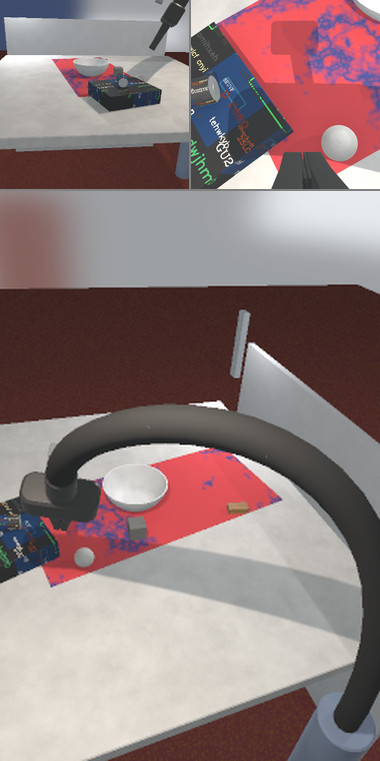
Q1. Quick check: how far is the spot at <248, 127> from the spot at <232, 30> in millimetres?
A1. 178 mm

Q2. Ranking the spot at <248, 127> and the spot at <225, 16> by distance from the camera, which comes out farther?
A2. the spot at <225, 16>

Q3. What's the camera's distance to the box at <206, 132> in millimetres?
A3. 271 mm

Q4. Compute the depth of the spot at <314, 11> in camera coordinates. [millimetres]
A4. 356 mm

